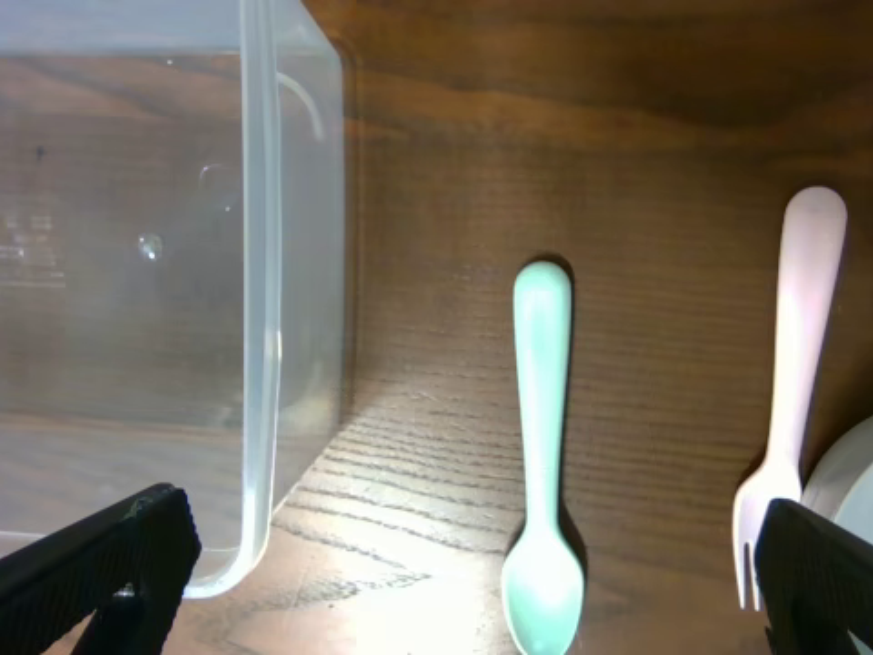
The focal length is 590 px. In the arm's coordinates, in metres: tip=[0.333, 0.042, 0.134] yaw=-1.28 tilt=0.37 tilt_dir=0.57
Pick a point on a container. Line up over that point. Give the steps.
Container: pixel (119, 128)
Spot straight below the gripper: (506, 384)
Error right in the image ≈ -0.165 m
Error up in the image ≈ 0.105 m
Image right, in the arm's axes = (cos(yaw), sin(yaw)) = (cos(-1.28), sin(-1.28)) = (0.287, -0.958)
Image up, in the arm's axes = (-sin(yaw), cos(yaw)) = (0.958, 0.287)
Move = error right × image right + error up × image up = -0.165 × (0.287, -0.958) + 0.105 × (0.958, 0.287) = (0.053, 0.188) m
Target = tip + move = (0.333, 0.042) + (0.053, 0.188) = (0.386, 0.230) m
Distance to move = √(0.053² + 0.188²) = 0.195 m
Lined up before the move (within 0.02 m)? 0.195 ≥ 0.02, so no
